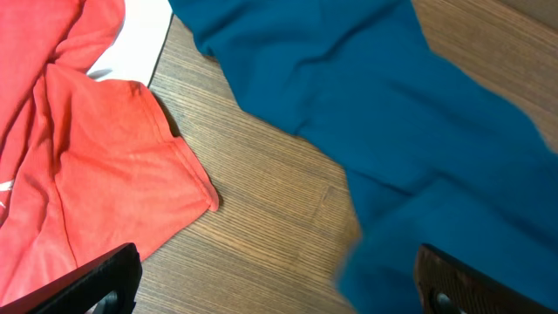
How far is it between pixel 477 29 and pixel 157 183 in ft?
1.281

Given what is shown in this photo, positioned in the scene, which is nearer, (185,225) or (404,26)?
(185,225)

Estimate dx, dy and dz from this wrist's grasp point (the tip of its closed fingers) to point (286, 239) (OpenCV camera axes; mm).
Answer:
(8, 48, 187)

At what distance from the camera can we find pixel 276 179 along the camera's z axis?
0.287 meters

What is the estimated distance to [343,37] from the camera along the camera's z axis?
29.7 centimetres

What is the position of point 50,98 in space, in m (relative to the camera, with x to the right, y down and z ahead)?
(-0.202, -0.053, 0.247)

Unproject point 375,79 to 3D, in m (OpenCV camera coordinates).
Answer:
(0.102, -0.083, 0.300)

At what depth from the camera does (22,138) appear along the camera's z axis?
237 mm

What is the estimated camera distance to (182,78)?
0.286 m

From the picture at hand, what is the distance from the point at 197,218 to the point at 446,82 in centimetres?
29.8

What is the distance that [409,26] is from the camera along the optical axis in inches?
12.10

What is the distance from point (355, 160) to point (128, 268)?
240 millimetres

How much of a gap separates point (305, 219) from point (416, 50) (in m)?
0.217

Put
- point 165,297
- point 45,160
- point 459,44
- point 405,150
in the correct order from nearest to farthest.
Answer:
point 45,160 < point 165,297 < point 405,150 < point 459,44

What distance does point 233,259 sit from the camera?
0.904 ft

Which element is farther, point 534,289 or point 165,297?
point 534,289

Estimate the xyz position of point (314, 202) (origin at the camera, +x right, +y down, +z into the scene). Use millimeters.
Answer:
(36, 46, 288)

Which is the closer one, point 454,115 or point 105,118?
point 105,118

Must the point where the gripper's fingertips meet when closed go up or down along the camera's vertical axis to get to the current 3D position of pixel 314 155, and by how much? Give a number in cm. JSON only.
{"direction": "up", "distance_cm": 3.6}

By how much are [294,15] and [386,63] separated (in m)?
0.110

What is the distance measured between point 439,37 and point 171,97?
0.303m

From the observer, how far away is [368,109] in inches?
11.60

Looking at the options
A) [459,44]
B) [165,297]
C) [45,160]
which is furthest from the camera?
[459,44]

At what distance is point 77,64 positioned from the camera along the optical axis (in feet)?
0.850

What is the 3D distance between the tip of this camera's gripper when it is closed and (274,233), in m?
0.191

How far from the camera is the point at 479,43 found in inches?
12.75

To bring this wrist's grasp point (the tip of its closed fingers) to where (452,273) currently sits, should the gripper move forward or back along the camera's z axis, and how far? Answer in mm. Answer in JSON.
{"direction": "back", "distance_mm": 20}
